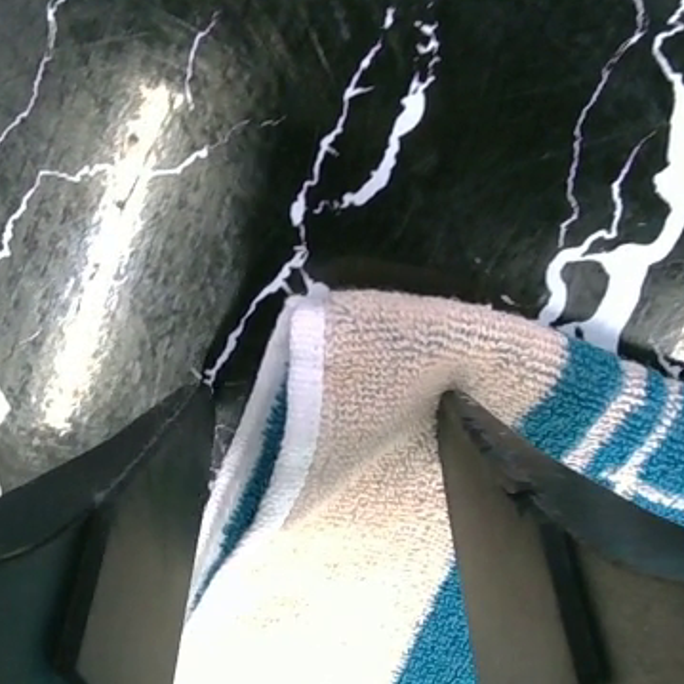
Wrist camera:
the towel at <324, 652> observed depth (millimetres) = 171
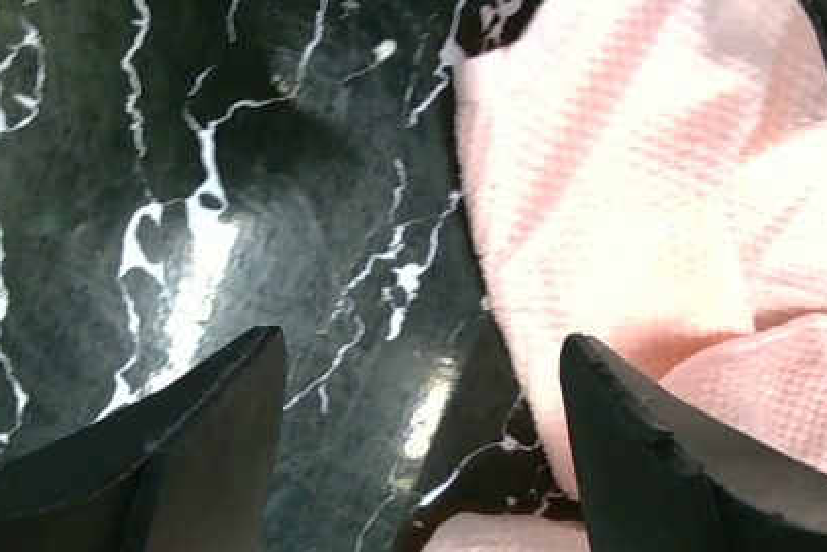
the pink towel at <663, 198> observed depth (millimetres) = 258
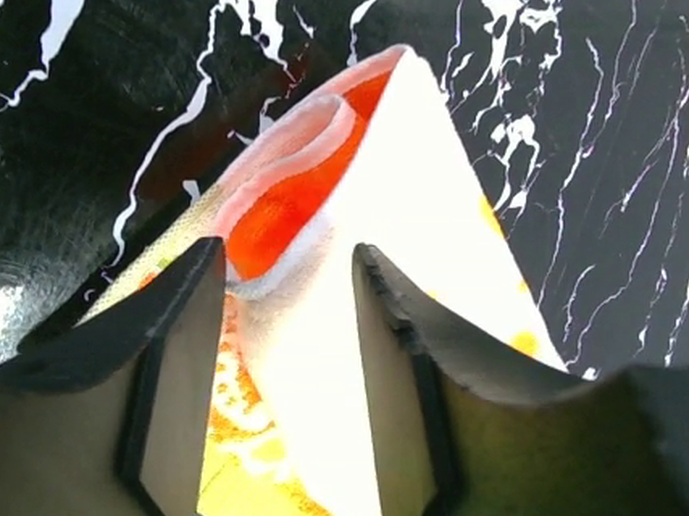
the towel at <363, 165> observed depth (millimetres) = 164
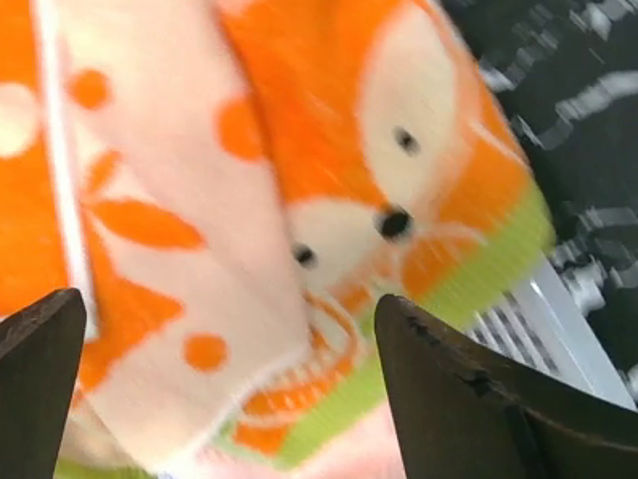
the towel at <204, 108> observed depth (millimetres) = 229
